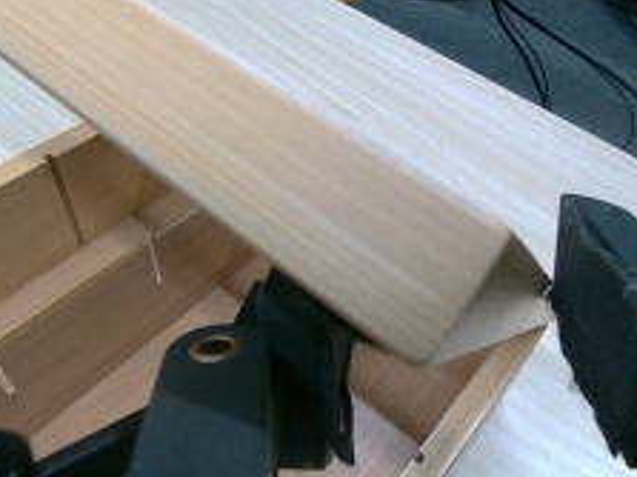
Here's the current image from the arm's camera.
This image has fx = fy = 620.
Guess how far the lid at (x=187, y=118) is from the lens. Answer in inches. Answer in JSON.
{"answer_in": 3}
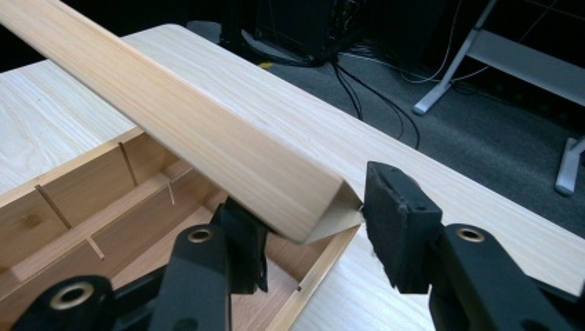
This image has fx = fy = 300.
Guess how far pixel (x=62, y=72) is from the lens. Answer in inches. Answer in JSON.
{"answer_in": 17}
